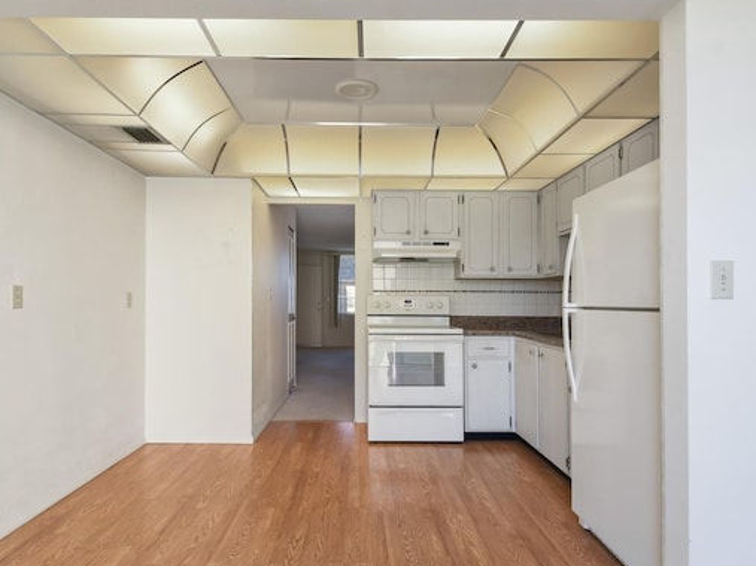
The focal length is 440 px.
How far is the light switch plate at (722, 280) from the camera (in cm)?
147.0
